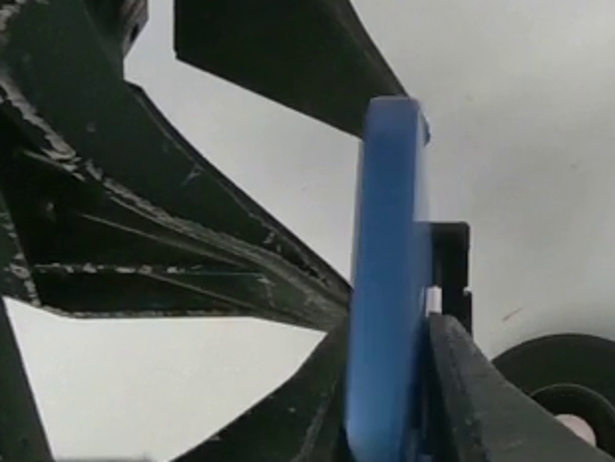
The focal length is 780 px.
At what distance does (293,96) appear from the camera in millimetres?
228

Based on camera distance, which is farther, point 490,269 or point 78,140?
point 490,269

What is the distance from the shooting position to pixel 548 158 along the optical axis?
1.242 ft

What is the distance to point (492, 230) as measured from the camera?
37.5cm

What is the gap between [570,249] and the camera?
0.360 m

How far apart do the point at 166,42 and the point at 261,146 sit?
0.097 metres

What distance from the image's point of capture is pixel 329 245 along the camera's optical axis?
15.70 inches

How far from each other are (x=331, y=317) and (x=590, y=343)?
0.181 m

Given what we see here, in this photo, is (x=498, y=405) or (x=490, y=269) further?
(x=490, y=269)

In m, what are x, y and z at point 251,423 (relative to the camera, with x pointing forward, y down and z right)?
(0.094, 0.023, -0.006)

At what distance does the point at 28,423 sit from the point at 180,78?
20.5 centimetres

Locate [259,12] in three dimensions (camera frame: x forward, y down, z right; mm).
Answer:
(207, -57, -12)

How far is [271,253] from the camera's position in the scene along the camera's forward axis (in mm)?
174

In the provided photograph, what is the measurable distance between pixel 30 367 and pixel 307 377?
1.164 feet

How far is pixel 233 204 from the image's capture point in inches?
6.57

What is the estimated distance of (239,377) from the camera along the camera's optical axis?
39.0cm

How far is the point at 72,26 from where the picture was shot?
5.29 inches

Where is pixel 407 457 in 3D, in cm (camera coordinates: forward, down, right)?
(9.6, 2.8, 1.2)

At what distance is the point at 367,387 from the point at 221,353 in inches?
12.00

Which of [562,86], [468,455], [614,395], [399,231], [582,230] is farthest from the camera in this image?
[562,86]

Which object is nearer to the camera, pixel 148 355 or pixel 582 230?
pixel 582 230

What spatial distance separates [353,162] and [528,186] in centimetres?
9.2

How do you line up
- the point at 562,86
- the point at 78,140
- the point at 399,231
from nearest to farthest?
the point at 399,231
the point at 78,140
the point at 562,86
